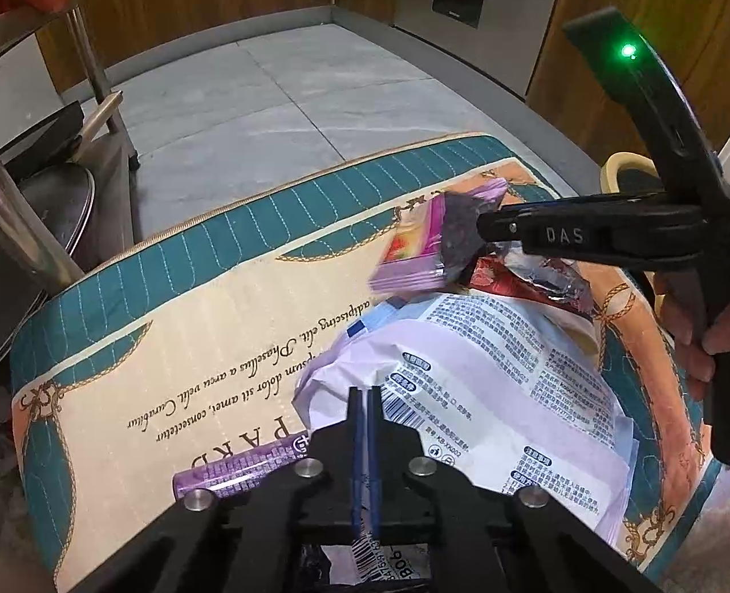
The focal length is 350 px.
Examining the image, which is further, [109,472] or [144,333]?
[144,333]

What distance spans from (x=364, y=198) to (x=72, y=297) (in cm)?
24.1

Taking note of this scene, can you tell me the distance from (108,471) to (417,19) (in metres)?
1.200

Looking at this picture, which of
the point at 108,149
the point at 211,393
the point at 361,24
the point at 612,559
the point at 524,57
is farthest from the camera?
the point at 361,24

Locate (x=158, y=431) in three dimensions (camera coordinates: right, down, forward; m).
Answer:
(-0.120, 0.077, 0.168)

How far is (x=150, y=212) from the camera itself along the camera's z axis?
1.861ft

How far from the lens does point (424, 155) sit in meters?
0.295

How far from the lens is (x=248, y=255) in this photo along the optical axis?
0.763ft

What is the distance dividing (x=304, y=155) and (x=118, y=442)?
61.9cm

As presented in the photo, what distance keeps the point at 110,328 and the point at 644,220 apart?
0.958 ft

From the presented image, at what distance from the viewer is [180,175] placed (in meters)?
0.624

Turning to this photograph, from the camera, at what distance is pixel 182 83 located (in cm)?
88.5

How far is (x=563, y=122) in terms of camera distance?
1.964 feet

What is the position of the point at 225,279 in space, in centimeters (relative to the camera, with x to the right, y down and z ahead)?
(-9.3, -1.2, 22.2)

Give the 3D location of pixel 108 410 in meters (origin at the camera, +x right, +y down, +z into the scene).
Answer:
(-0.161, 0.070, 0.169)

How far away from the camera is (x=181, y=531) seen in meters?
0.050

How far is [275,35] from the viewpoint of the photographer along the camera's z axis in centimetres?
112.4

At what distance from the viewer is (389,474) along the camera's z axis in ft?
0.248

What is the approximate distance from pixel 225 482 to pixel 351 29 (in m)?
1.561

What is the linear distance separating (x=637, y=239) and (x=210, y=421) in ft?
0.710

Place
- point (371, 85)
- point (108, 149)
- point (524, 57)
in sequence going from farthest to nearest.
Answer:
1. point (371, 85)
2. point (524, 57)
3. point (108, 149)

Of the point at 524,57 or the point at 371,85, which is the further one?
the point at 371,85

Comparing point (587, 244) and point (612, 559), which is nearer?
point (612, 559)
